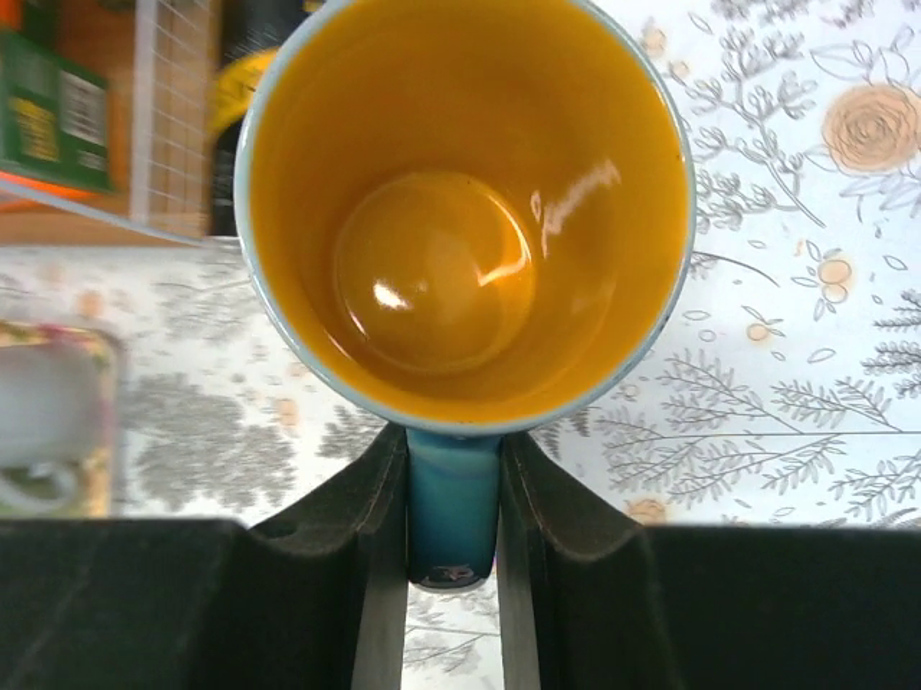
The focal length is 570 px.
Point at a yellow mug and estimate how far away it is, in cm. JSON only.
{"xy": [465, 176], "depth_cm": 15.1}
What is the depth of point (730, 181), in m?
0.27
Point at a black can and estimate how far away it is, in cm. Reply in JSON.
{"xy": [256, 28], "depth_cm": 27.5}
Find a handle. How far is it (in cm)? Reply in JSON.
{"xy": [452, 470], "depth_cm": 11.4}
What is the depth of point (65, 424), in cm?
34.5
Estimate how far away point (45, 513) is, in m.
0.35
